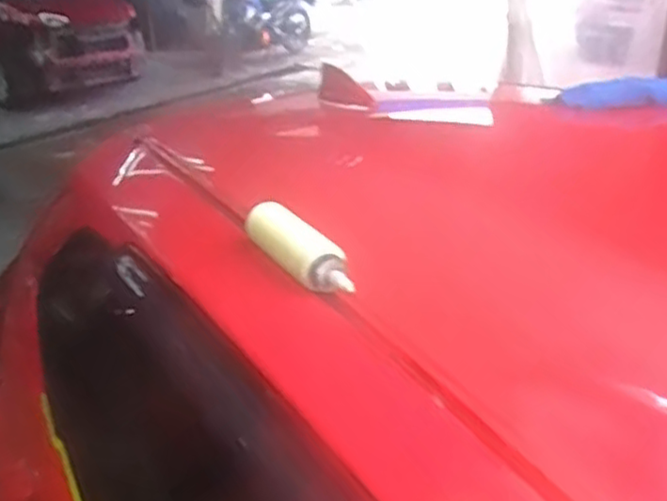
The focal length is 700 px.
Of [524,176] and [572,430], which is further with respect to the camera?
[524,176]

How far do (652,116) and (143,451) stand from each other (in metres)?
1.123

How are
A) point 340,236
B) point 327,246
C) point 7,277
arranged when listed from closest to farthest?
point 327,246
point 340,236
point 7,277

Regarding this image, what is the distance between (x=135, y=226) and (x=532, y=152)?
1.318 m

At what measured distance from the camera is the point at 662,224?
1.348 m

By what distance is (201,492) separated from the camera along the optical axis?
1240 millimetres

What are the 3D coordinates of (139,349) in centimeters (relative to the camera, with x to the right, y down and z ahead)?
(-33.9, 17.3, 120.6)

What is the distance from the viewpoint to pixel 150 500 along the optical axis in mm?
1249

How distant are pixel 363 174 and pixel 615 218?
0.496 m

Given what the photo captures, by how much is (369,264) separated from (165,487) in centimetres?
54.4

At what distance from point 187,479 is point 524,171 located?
0.864 metres

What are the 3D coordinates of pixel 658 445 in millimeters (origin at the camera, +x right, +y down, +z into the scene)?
(243, 146, 535)

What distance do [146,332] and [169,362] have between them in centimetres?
7.8

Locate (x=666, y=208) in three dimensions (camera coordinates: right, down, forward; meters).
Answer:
(0.625, -0.079, 1.342)

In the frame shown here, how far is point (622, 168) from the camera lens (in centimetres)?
137.3

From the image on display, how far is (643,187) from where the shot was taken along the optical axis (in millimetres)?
1357

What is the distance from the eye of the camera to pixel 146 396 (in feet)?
3.972

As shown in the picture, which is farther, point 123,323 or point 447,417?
point 123,323

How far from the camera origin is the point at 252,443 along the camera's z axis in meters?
1.231

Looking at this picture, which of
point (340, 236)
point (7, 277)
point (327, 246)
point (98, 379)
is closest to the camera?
point (327, 246)

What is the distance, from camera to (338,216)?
135.3 centimetres

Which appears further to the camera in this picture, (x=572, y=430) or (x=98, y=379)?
(x=98, y=379)

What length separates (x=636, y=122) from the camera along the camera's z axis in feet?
4.483
